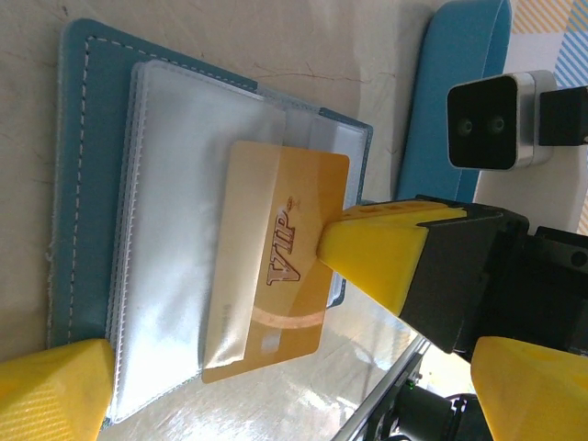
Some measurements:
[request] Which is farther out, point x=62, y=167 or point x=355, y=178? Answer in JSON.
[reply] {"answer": "point x=355, y=178"}
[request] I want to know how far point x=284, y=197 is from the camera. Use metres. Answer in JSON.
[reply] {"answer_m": 0.128}
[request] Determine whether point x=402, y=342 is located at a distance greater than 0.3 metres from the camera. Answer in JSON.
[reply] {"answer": true}
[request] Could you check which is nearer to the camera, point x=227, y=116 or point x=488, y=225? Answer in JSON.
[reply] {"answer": "point x=227, y=116"}
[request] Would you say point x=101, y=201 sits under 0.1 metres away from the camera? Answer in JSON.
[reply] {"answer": true}
